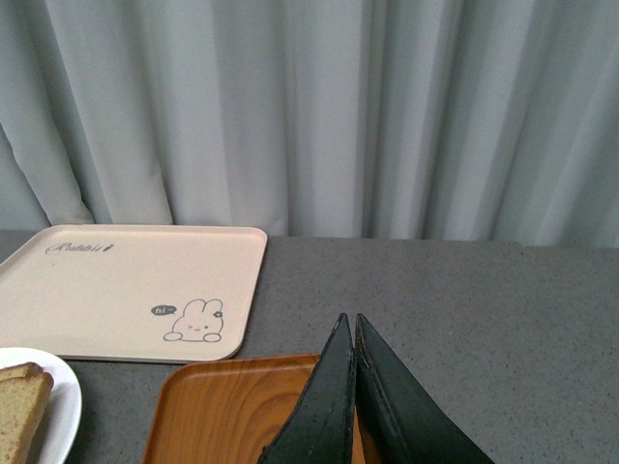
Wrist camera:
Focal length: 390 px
the depth at the spot at [0, 176], in cm? Roughly is fine. Reply in plain English.

Somewhere near 58 cm.

For this image, determine the depth of the spot at [578, 54]. [cm] Roughly is fine. Reply in plain English.

About 50 cm.

Figure out whether the spot at [271, 196] or the spot at [203, 288] is nearer the camera. Reply in plain English.

The spot at [203, 288].

I want to know how far the spot at [56, 195] is from the camera. [cm] Roughly is fine. Reply in plain English.

Its depth is about 59 cm.

Range to the spot at [3, 318], in cm? Roughly is fine. Reply in plain English.

It's 48 cm away.

Estimate the camera's range to the spot at [122, 112]. [cm] Roughly is fine. Reply in plain English.

Roughly 52 cm.

